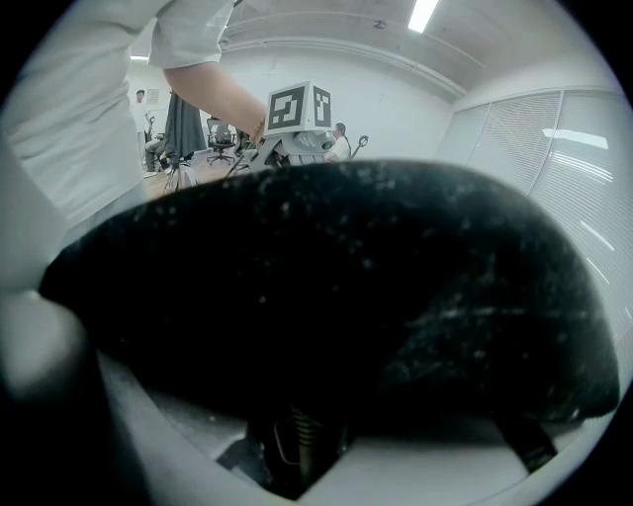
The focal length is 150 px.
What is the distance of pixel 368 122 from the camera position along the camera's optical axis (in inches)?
87.28

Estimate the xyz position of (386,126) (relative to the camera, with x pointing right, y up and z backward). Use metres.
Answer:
(1.245, 2.283, -2.143)

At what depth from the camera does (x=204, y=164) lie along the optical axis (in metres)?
2.205

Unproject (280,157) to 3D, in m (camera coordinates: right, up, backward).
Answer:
(-0.053, 0.129, -0.186)

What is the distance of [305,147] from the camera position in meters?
0.184

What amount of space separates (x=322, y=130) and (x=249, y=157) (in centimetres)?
13.3

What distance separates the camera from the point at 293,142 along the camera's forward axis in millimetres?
166

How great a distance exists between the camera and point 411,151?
217.9 cm

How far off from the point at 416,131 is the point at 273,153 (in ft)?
10.672

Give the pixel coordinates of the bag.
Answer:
(326, 278)

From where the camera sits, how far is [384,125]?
2.147 meters

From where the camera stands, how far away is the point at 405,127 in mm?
2036

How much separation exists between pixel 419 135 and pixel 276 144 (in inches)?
128.18

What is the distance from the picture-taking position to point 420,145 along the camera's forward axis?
2.067 meters

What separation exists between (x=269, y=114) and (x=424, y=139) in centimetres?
325.4
